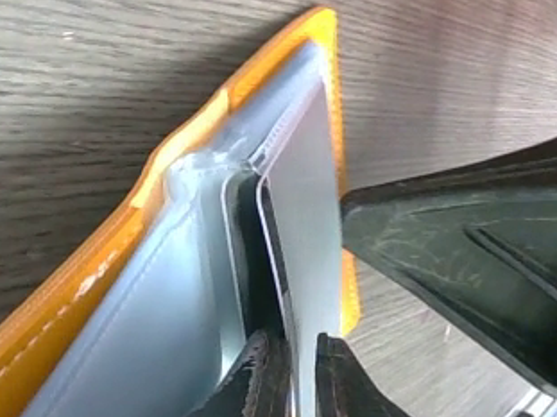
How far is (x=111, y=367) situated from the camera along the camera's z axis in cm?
11.8

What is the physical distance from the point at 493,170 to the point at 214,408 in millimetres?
126

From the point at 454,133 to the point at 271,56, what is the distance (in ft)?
0.434

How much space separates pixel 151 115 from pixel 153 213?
26 millimetres

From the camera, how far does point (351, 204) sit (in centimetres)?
18.7

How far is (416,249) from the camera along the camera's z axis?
0.189m

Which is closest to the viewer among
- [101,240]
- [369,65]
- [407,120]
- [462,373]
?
[101,240]

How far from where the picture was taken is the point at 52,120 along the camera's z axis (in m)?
0.126

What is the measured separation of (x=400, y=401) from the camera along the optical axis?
0.293m

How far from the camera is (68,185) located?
131 mm

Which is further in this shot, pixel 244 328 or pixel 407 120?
pixel 407 120

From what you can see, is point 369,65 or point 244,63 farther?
point 369,65

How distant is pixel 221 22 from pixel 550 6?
244 mm

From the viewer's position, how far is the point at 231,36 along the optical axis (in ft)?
0.524

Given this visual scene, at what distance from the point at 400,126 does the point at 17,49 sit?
0.145 meters

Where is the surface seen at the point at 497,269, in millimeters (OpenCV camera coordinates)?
(60, 17, 189)

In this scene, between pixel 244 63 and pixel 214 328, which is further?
pixel 244 63

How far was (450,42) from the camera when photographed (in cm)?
25.7

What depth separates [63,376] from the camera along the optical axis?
0.110 metres

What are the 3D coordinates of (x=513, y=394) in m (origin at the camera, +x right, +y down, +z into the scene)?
(0.161, 0.128, 0.467)

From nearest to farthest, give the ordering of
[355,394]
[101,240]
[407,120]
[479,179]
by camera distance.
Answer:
[355,394] < [101,240] < [479,179] < [407,120]

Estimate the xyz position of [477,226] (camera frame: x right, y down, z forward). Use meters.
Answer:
(0.053, 0.005, 0.185)
